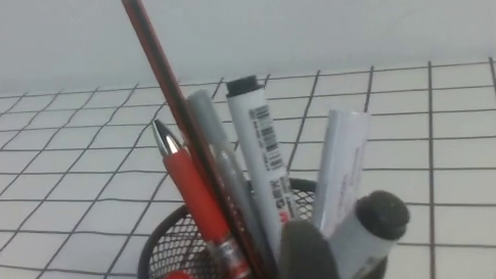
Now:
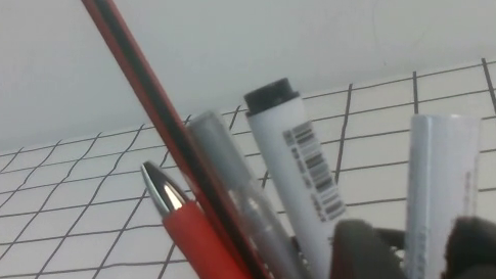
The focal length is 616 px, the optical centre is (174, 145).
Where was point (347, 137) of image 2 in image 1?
[308, 115]
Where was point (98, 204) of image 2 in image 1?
[95, 149]
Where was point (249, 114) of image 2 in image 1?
[227, 96]
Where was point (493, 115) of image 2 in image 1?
[426, 111]
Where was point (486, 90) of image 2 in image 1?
[426, 89]
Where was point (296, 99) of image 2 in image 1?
[260, 89]
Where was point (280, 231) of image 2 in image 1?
[240, 175]
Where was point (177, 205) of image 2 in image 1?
[174, 151]
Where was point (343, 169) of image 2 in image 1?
[301, 141]
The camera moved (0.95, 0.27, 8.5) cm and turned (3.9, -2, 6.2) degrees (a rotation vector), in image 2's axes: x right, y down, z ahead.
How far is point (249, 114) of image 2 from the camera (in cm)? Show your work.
In image 1: (227, 96)
Lens distortion: small
With the camera's turn undone = (227, 96) rotated by (-3.9, 2, -6.2) degrees = (245, 131)
Disparity in y = 131 − 114 = 17 px
Pixels from centre = 131 − 145 = -14 px
Depth = (focal length × move down − pixels from centre × move ahead) ÷ disparity = (616 × 0.27 − (-14) × 8.5) ÷ 17 = (166.32 − (-119)) ÷ 17 = 285.32 ÷ 17 = 16.8 cm
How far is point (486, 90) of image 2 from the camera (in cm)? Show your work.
In image 1: (426, 89)
Lens distortion: small
With the camera's turn undone = (426, 89) rotated by (-3.9, 2, -6.2) degrees = (445, 102)
Disparity in x = 445 − 486 = -41 px
Pixels from centre = 445 − 174 = 271 px
Depth = (focal length × move right − pixels from centre × move ahead) ÷ disparity = (616 × 0.95 − 271 × 8.5) ÷ (-41) = (585.2 − 2303.5) ÷ (-41) = -1718.3 ÷ (-41) = 41.9 cm
